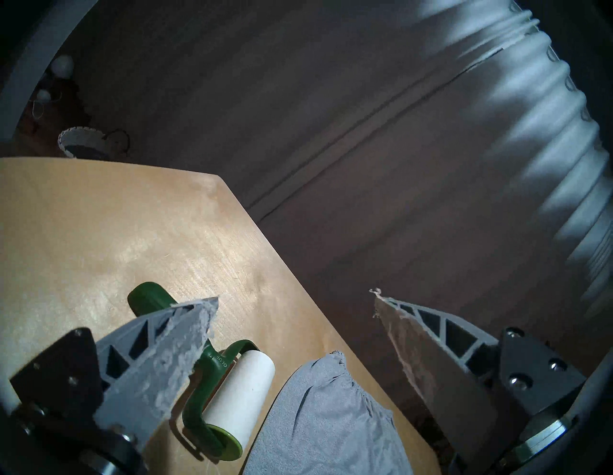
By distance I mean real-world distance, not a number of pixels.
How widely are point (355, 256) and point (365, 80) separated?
0.871 metres

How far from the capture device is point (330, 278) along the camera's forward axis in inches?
49.59

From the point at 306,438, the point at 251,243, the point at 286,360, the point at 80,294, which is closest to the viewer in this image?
the point at 80,294

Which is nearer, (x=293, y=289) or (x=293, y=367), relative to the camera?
(x=293, y=367)

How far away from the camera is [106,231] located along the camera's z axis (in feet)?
0.686

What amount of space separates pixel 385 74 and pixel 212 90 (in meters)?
0.871

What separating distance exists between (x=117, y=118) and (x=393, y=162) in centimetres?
160.4

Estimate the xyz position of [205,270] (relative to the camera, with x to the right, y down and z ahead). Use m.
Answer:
(-0.133, 0.048, 0.313)

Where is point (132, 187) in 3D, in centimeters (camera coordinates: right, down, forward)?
(-22.1, -6.3, 27.8)

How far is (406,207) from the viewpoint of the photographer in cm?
115.1

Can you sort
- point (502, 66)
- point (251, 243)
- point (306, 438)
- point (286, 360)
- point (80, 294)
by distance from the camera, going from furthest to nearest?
point (502, 66), point (251, 243), point (286, 360), point (306, 438), point (80, 294)

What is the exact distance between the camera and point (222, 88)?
3.648 ft

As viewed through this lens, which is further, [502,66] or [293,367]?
[502,66]

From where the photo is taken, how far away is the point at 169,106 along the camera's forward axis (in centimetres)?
115.4

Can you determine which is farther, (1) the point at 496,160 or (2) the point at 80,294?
(1) the point at 496,160

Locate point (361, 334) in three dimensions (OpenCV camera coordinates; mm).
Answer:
(338, 557, 1291)

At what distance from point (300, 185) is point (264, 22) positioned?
2.862 ft

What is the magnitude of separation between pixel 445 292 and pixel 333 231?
0.693 m

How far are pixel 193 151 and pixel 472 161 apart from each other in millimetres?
1452

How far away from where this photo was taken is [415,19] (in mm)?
952

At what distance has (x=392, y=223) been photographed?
117.4 centimetres

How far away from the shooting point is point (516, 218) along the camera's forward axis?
1087mm

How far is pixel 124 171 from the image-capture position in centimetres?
28.0
